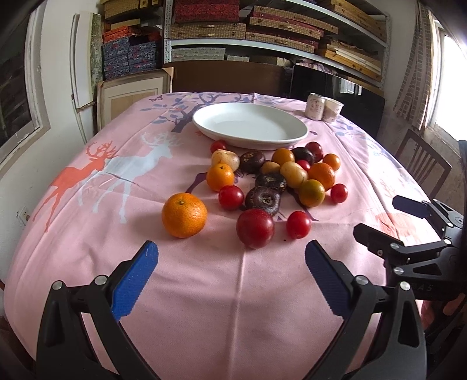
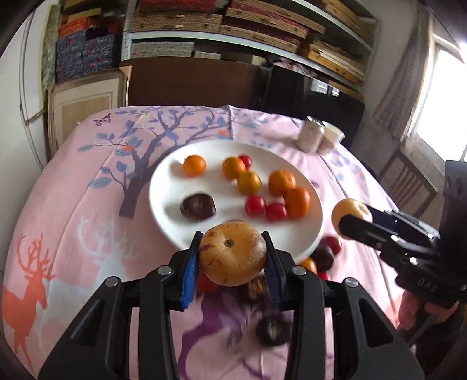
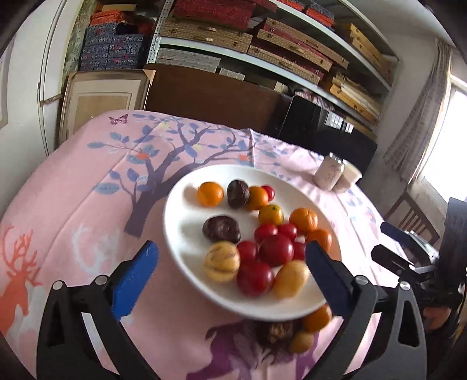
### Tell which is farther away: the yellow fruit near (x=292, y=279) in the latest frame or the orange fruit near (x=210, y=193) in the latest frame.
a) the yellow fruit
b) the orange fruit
b) the orange fruit

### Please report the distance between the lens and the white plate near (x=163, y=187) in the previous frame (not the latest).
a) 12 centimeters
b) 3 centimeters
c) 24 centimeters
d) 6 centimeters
c) 24 centimeters

